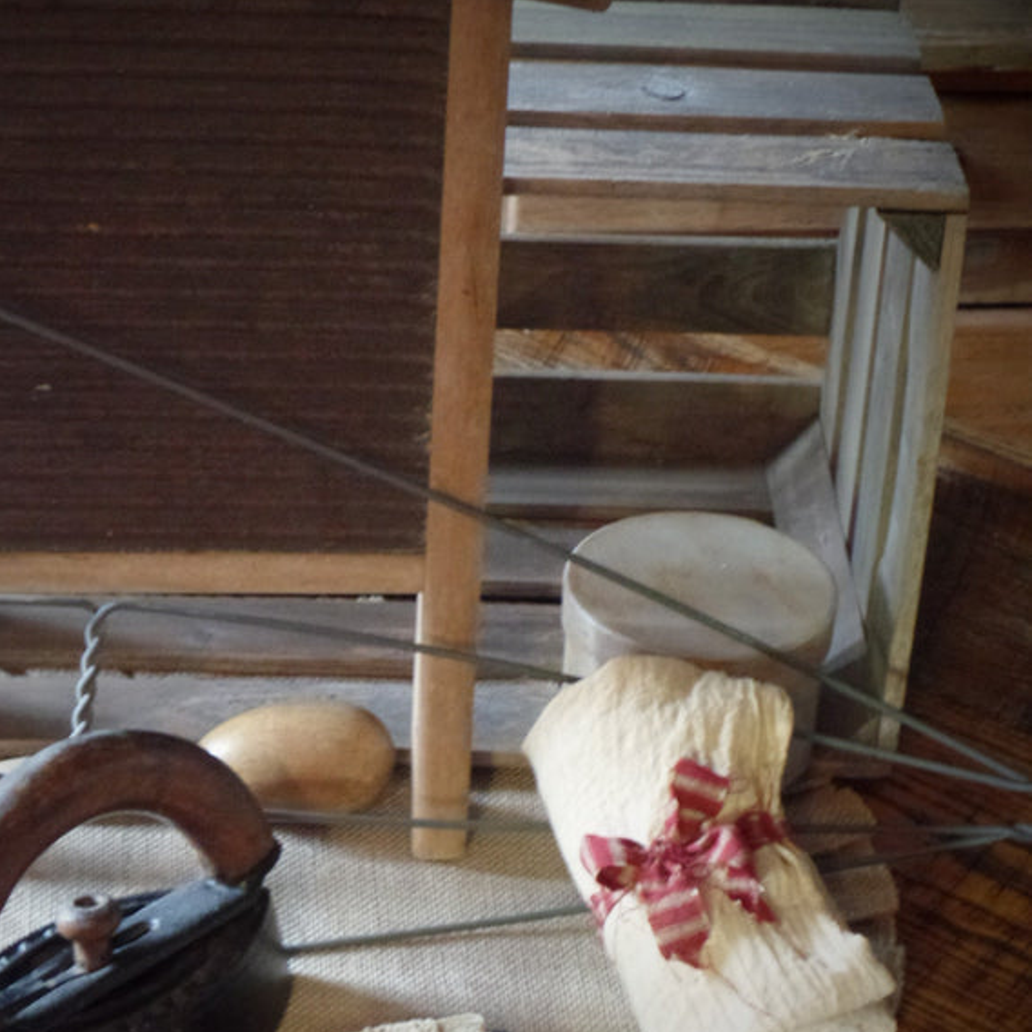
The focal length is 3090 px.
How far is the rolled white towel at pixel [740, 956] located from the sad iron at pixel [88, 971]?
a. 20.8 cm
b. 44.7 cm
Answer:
a. 20.8 cm
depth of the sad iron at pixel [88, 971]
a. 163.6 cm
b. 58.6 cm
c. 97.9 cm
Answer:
c. 97.9 cm
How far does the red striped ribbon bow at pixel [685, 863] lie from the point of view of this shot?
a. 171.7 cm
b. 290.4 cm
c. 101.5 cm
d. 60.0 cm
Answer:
c. 101.5 cm
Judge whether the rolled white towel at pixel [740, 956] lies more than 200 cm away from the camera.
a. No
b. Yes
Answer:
a. No
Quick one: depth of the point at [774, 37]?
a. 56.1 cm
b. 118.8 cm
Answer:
b. 118.8 cm
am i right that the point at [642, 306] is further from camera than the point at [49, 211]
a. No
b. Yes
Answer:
b. Yes
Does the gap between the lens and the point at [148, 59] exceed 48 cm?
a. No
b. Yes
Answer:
b. Yes
